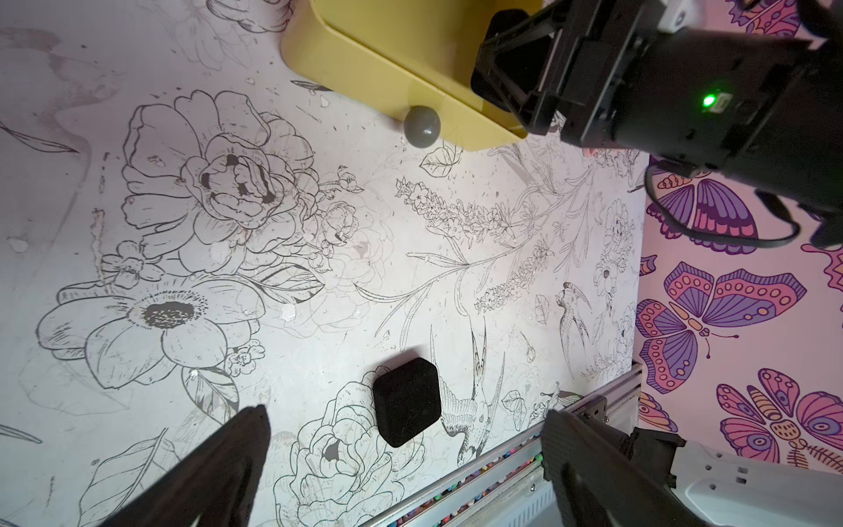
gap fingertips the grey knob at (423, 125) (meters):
0.185
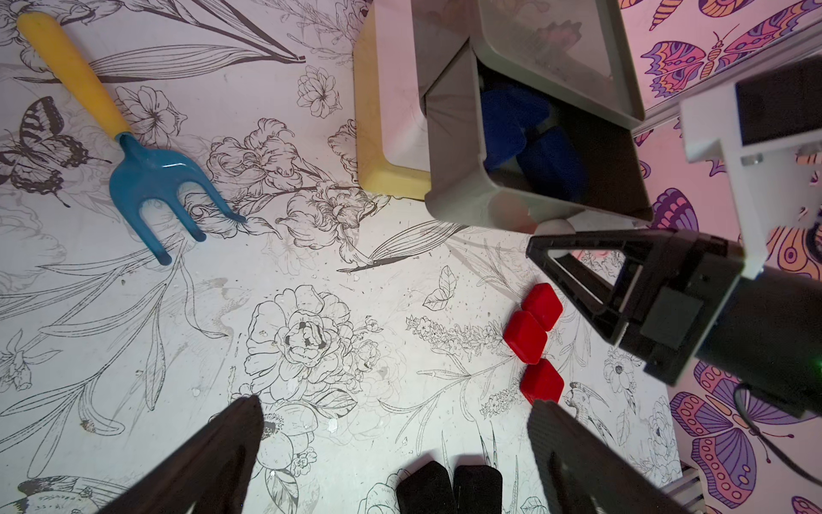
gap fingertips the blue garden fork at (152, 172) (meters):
0.296
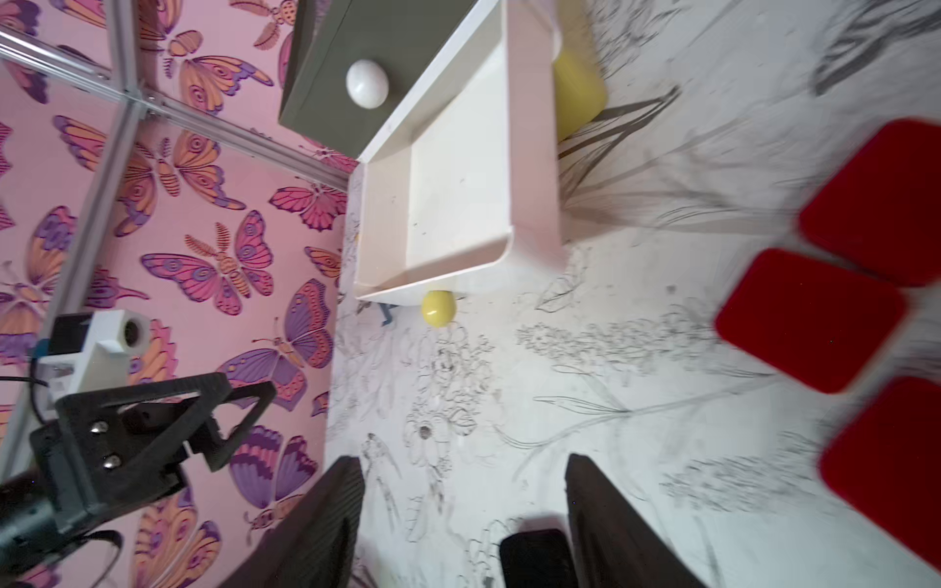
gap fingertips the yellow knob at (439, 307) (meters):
0.163
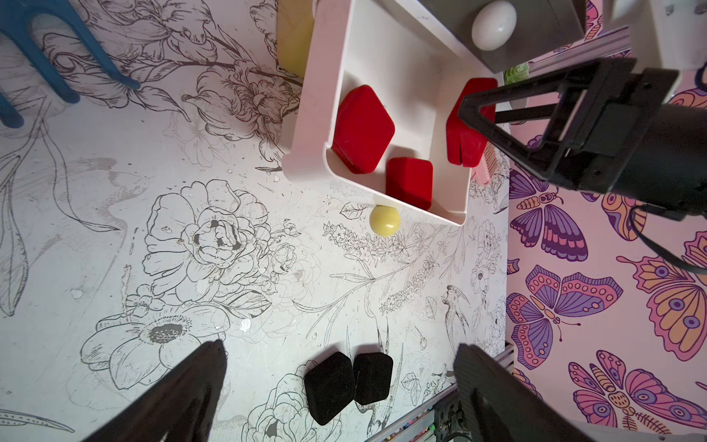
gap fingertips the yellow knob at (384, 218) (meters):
0.143
